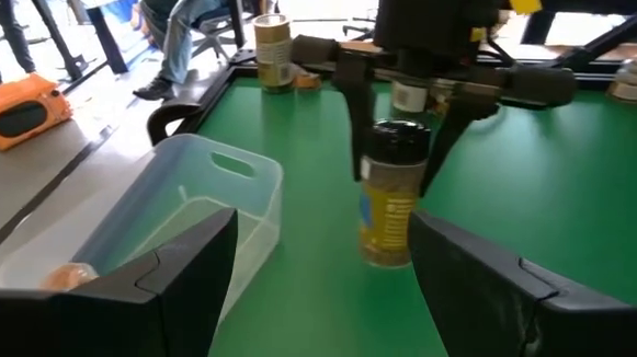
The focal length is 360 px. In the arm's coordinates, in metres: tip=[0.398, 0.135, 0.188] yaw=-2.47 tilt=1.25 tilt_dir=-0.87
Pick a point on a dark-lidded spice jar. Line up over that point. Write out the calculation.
Dark-lidded spice jar: pixel (389, 191)
Spot straight below the gripper: below the image
Error right in the image ~ 0.049 m
Error up in the image ~ 0.108 m
Image right, in the arm's axes = (cos(yaw), sin(yaw)) = (cos(-2.47), sin(-2.47)) = (-0.783, -0.622)
Image up, in the arm's axes = (-sin(yaw), cos(yaw)) = (0.622, -0.783)
Move = error right * image right + error up * image up = 0.049 * (-0.783, -0.622) + 0.108 * (0.622, -0.783) = (0.029, -0.115) m
New position = tip + move = (0.398, 0.135) + (0.029, -0.115) = (0.427, 0.020) m
Length of the move = sqrt(0.029**2 + (-0.115)**2) = 0.119 m
Lined up to begin with (within 0.02 m)? 0.119 >= 0.02, so no
